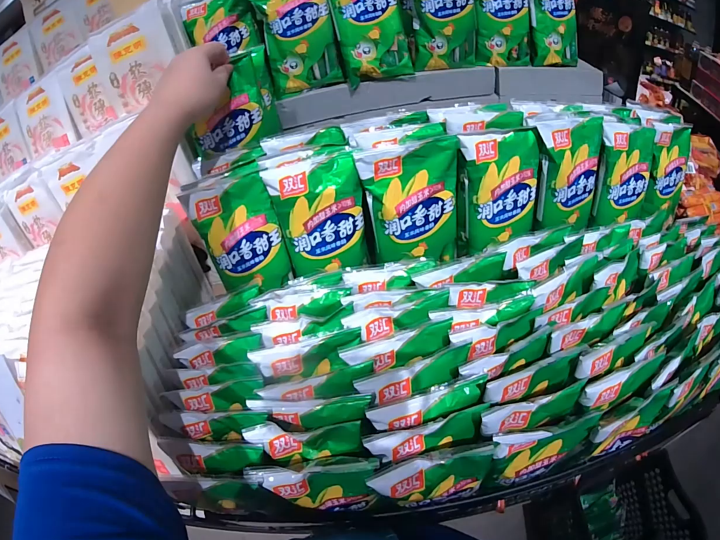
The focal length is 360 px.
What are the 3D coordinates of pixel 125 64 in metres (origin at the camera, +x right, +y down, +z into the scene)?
(-0.308, -0.287, 0.354)

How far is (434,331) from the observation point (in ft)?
1.088

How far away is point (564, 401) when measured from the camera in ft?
0.874

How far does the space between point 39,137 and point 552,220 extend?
835mm

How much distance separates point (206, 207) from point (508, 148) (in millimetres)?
346

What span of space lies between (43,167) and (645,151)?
2.836ft

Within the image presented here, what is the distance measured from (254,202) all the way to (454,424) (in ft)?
0.992

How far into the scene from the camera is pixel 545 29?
42.1 centimetres

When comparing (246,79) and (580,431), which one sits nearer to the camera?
(580,431)

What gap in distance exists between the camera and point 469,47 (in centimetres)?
45.1

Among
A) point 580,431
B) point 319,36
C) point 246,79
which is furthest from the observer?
point 319,36

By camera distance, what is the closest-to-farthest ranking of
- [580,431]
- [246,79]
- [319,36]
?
1. [580,431]
2. [246,79]
3. [319,36]

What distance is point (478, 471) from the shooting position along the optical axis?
26.1cm

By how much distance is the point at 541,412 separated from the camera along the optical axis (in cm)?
26.6

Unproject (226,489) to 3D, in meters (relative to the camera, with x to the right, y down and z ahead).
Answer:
(-0.107, 0.184, 0.246)

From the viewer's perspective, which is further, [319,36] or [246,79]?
[319,36]

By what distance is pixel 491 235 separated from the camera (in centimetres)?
41.8

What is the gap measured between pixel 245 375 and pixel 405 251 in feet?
0.754

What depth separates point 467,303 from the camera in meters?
0.370

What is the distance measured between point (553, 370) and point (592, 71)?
0.534 m

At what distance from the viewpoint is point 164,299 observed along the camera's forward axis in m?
0.361

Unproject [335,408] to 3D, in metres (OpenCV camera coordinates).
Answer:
(-0.019, 0.117, 0.288)
